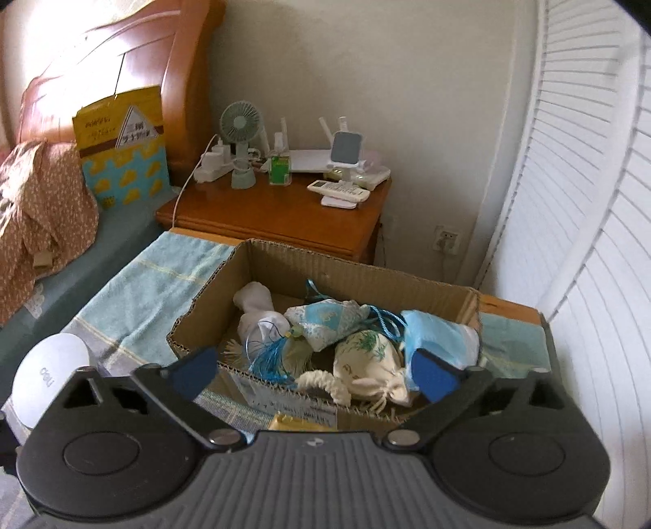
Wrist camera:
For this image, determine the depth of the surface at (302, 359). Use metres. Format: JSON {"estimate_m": 0.250}
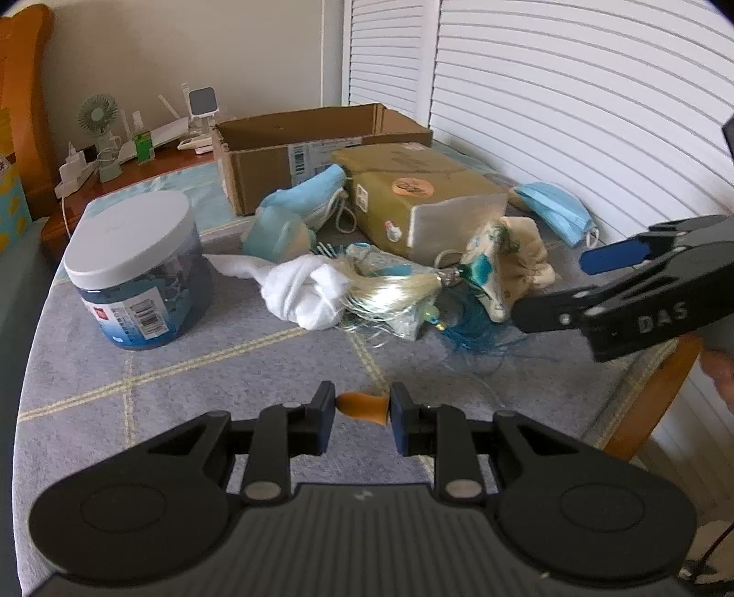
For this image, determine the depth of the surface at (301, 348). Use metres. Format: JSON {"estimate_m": 0.202}
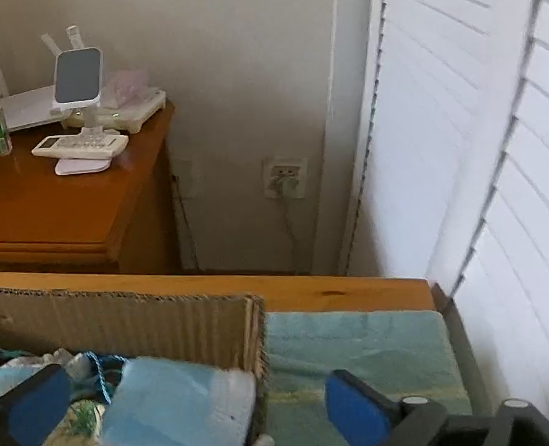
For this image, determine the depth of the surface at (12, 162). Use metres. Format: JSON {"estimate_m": 0.584}
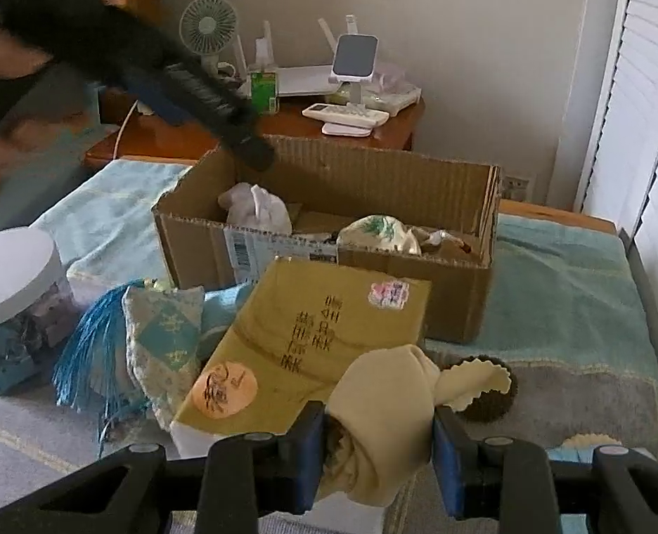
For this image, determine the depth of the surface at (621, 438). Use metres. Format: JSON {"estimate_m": 0.251}
